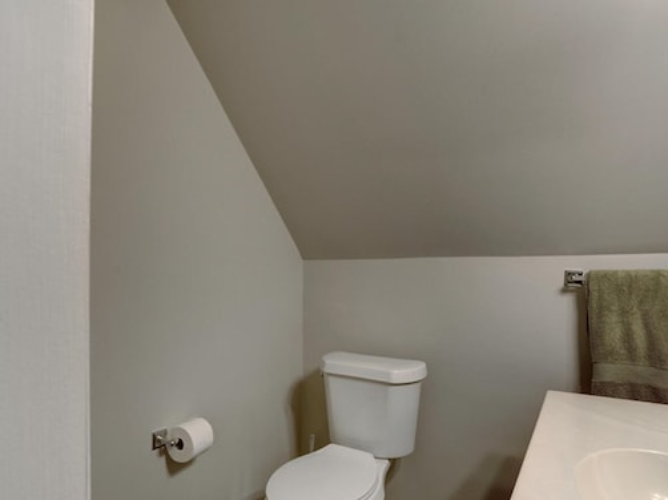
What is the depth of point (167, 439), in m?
1.419
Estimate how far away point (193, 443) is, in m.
1.420
